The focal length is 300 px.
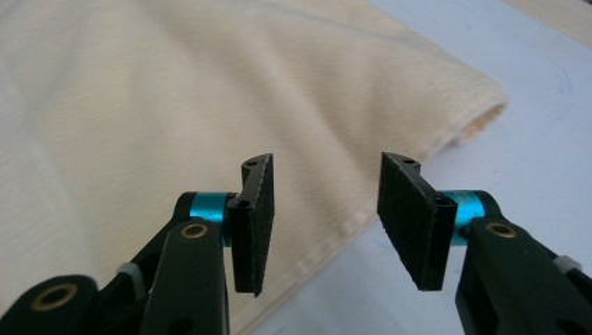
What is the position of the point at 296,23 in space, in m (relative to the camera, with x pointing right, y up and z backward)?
(0.001, 0.101, -0.212)

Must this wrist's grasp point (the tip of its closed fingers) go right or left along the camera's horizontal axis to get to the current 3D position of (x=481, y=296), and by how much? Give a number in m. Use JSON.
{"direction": "right", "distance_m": 0.031}

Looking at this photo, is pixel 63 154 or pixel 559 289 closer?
pixel 559 289

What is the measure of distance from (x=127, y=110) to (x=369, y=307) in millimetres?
183

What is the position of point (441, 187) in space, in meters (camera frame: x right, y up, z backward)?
(0.080, -0.011, -0.165)

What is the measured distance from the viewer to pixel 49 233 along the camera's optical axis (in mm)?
161

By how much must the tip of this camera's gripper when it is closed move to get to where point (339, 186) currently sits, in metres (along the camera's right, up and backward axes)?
(0.016, -0.004, -0.055)

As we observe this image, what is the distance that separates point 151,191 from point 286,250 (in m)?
0.083

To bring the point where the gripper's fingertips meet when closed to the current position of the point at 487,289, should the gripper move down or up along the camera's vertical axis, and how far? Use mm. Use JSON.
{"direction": "down", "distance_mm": 17}

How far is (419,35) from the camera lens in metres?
0.213

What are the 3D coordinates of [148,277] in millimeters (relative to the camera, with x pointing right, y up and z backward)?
(-33, -24, -67)

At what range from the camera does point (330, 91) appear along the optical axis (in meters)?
0.191

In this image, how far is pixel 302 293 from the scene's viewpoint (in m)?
0.145

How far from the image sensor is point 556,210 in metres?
0.158

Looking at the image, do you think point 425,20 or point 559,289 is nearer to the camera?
point 559,289

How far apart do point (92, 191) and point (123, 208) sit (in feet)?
0.075

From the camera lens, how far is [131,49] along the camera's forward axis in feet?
0.716

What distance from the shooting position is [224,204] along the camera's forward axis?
0.080m

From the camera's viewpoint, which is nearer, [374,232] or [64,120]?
[374,232]

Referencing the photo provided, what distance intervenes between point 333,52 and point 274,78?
0.042 metres

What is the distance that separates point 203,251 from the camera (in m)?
0.061

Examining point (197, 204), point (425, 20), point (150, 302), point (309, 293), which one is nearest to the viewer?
point (150, 302)

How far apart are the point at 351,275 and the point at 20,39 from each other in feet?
0.950

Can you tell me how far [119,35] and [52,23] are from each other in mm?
60

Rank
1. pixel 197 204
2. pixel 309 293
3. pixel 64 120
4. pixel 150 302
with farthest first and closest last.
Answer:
pixel 64 120 → pixel 309 293 → pixel 197 204 → pixel 150 302

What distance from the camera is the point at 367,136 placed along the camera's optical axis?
17.7cm

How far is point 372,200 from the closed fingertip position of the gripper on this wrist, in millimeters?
62
